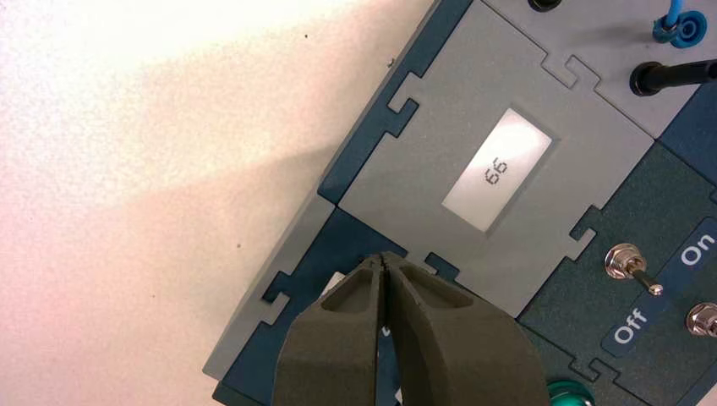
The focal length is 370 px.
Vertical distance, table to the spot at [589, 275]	9 cm.
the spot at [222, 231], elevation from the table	0 cm.
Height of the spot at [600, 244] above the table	9 cm.
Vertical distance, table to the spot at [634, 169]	9 cm.
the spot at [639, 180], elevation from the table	9 cm.
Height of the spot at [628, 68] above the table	9 cm.
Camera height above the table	24 cm.
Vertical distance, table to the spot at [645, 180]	9 cm.
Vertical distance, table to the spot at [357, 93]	0 cm.
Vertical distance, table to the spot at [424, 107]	9 cm.
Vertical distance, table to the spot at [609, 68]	9 cm.
